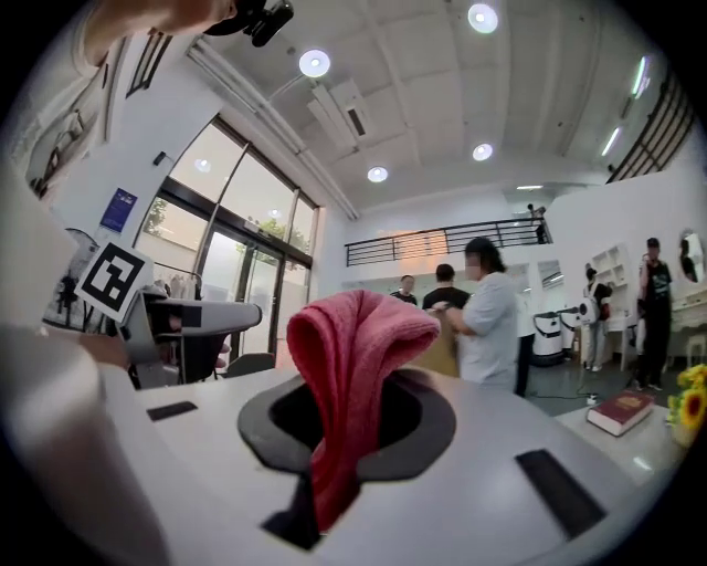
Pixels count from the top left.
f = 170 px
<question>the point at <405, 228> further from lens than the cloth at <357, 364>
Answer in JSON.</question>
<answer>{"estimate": true}</answer>
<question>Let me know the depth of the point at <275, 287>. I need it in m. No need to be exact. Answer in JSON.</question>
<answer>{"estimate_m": 3.17}</answer>
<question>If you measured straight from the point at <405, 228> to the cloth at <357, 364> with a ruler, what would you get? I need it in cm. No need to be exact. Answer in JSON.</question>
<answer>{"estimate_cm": 482}</answer>
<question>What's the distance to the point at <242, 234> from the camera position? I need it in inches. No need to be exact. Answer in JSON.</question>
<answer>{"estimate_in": 101}</answer>
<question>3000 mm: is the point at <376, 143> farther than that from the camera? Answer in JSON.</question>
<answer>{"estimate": true}</answer>
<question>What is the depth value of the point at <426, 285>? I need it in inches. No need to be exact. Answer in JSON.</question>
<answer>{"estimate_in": 164}</answer>
